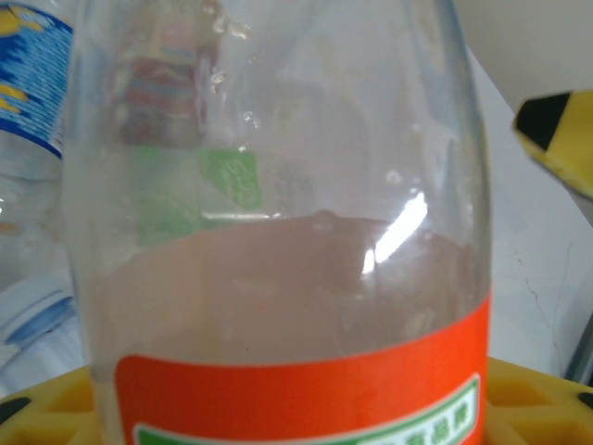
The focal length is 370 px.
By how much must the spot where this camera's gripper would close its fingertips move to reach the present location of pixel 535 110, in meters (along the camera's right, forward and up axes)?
(0.112, 0.078, 0.088)

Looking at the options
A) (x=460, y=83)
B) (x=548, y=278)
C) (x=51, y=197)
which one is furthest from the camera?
(x=460, y=83)

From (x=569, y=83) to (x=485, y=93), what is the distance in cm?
12.4

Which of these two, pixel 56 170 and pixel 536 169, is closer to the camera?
pixel 56 170

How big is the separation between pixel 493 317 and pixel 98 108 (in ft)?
1.264

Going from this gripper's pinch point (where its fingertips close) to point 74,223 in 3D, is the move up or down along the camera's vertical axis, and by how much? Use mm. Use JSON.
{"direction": "up", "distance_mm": 34}

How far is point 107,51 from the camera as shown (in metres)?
0.254

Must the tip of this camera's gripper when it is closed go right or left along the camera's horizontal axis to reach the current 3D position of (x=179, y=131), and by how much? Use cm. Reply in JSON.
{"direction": "left", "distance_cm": 7.7}

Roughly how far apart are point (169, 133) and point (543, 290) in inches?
16.50

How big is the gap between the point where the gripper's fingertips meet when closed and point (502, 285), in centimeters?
35.6

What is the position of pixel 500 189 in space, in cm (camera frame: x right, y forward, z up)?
(24.4, 43.3, 3.9)

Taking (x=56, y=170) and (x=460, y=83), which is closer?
(x=56, y=170)

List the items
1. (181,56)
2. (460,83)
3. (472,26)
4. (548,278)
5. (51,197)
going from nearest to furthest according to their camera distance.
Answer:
(51,197)
(181,56)
(548,278)
(460,83)
(472,26)

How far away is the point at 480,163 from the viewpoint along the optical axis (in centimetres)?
43.0

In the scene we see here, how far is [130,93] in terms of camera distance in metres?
0.245

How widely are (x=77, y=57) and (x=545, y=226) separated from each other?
20.32 inches

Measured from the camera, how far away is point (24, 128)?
177mm

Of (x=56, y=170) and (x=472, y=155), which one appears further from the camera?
(x=472, y=155)

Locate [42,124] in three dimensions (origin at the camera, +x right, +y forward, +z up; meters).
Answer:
(-0.130, 0.184, 0.050)

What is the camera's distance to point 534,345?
1.206 ft

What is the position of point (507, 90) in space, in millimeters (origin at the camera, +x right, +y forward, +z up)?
(326, 560, 204)

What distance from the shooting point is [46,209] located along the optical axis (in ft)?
0.722

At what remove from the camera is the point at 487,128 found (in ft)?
1.526

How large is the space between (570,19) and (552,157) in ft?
1.469

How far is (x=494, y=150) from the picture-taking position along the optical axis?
45.4 cm

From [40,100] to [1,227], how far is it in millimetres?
78

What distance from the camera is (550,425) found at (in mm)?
57
